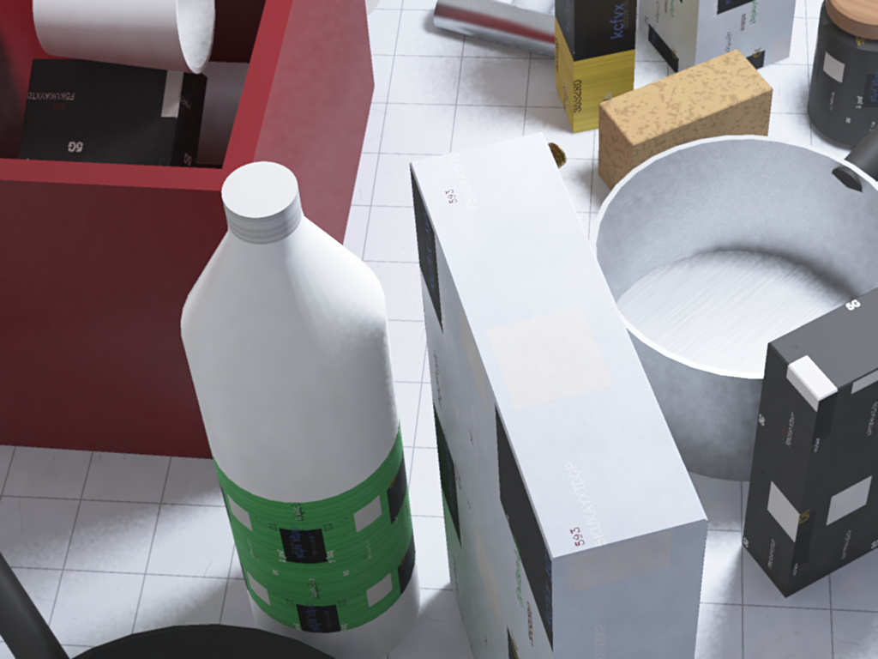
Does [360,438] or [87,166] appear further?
[87,166]

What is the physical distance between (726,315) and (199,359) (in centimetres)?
39.9

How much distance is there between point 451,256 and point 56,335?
333mm

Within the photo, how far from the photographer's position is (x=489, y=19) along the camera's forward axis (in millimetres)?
1226

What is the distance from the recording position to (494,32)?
1.228m

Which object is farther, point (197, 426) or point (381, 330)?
point (197, 426)

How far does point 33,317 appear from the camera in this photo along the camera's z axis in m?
0.963

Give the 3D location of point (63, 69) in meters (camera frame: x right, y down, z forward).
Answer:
(-0.209, -0.145, 1.051)

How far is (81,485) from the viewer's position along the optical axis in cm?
104.0

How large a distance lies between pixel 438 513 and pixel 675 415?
5.42 inches

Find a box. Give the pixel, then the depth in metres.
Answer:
(111, 113), 1.036 metres

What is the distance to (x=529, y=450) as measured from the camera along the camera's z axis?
65.3 centimetres

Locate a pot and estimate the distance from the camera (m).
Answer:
[732, 273], 1.104 m

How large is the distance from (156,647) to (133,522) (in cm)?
11.1

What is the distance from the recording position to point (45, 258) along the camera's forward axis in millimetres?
925

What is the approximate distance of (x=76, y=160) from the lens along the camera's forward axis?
1.037m

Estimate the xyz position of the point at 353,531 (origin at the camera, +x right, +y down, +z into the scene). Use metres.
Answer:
(-0.039, 0.093, 0.866)

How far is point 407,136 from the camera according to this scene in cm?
119.6

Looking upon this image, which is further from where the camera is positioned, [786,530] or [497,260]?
[786,530]
